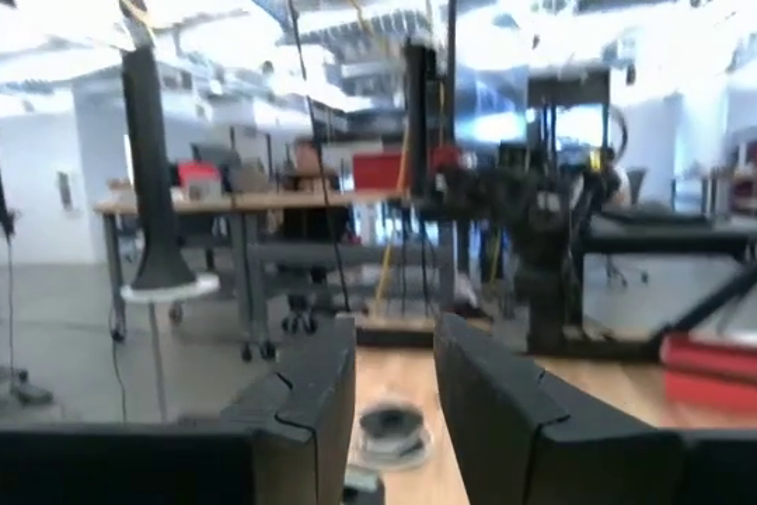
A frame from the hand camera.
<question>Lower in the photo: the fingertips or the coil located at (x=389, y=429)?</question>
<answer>the coil located at (x=389, y=429)</answer>
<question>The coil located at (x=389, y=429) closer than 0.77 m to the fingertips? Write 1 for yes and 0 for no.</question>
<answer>1</answer>
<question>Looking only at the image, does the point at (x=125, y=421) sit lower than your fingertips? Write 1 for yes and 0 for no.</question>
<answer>1</answer>
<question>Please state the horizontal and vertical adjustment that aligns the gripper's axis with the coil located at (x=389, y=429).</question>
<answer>0.020 m to the right and 0.262 m down</answer>
